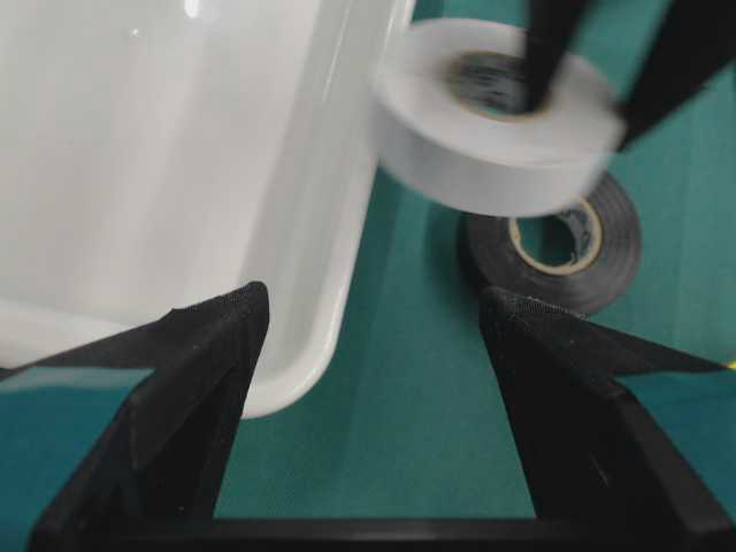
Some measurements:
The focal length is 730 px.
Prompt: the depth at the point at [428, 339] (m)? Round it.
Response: Approximately 0.28 m

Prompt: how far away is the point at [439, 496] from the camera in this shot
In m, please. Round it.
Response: Approximately 0.26 m

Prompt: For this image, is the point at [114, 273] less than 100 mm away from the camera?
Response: No

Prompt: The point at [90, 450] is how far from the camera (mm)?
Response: Approximately 89 mm

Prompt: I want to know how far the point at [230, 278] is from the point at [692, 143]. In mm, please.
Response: Approximately 208 mm

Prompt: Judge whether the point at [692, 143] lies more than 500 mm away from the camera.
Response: No

